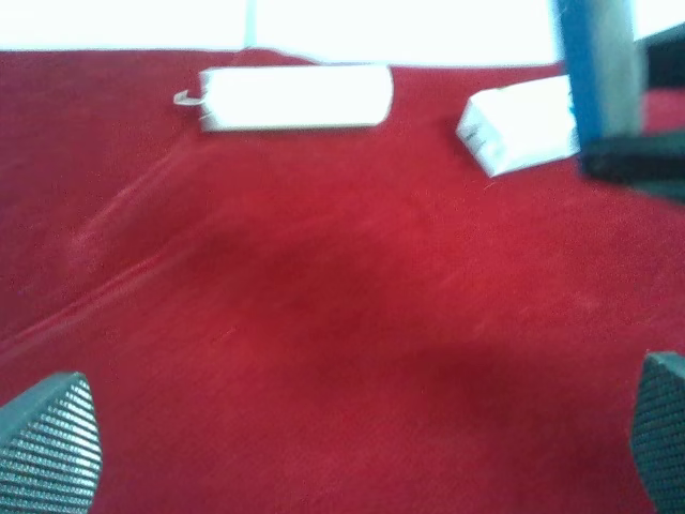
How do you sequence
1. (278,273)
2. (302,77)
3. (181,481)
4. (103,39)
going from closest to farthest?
(181,481) → (278,273) → (302,77) → (103,39)

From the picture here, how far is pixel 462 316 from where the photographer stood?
481 millimetres

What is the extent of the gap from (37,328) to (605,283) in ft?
1.37

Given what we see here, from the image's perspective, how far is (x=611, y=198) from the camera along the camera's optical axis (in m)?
0.59

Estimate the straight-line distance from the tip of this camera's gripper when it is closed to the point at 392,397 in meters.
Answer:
0.32

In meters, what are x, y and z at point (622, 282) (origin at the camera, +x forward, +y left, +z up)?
(0.531, -0.223, -0.019)

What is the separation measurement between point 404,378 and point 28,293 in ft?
0.83

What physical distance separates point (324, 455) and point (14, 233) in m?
0.26

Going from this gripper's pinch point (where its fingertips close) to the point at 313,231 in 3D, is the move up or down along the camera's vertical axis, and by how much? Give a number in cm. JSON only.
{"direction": "up", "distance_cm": 4.9}

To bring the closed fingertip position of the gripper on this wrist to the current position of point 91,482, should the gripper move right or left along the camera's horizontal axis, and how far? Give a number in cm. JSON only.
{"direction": "left", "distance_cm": 4.9}

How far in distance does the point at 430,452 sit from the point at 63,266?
0.896ft

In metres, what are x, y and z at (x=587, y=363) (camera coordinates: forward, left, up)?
(0.474, -0.174, -0.076)

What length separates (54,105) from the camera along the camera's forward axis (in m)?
0.54

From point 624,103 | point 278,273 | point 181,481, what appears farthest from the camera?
point 278,273

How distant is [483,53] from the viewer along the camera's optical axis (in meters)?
0.72

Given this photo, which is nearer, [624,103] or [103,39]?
[624,103]

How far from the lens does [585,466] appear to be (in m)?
0.42

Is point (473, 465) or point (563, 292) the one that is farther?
point (563, 292)

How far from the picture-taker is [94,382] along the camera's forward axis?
399 millimetres

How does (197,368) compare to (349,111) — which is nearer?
(197,368)

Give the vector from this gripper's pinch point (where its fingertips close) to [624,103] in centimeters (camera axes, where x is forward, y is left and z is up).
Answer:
(18.7, -12.6, 10.0)

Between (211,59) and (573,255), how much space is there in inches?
14.64

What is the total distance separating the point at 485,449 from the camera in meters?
0.42

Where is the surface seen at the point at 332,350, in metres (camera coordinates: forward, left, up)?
(0.443, 0.009, -0.063)

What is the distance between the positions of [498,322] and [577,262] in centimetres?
10.2

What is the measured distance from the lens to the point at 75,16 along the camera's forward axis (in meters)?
0.62

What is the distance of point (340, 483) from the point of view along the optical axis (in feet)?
1.27
